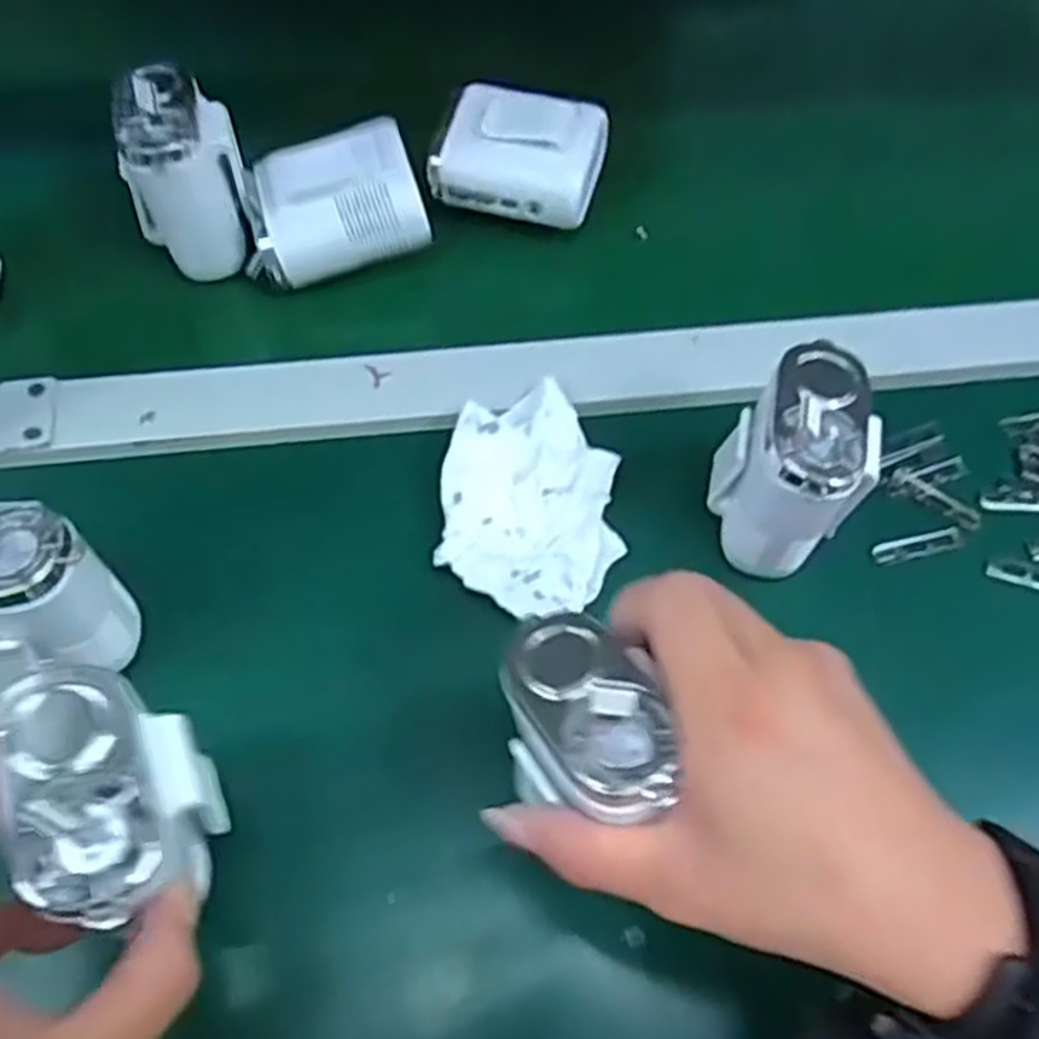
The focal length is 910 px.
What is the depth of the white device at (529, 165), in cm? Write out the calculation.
Edges: (436, 138), (601, 171)
Real span ≈ 8.7 cm
Span in the image = √((601 - 436)² + (171 - 138)²) = 168 px
Distance = focal length · real span / span in the image = 910 · 8.7 / 168 = 47.1 cm
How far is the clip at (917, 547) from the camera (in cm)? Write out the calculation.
Edges: (871, 558), (964, 535)
Real span ≈ 4.3 cm
Span in the image = √((964 - 871)² + (558 - 535)²) = 96 px
Distance = focal length · real span / span in the image = 910 · 4.3 / 96 = 40.8 cm
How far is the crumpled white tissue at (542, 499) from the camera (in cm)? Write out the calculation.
Edges: (542, 379), (542, 616)
Real span ≈ 10.4 cm
Span in the image = 616 - 379 = 237 px
Distance = focal length · real span / span in the image = 910 · 10.4 / 237 = 39.9 cm
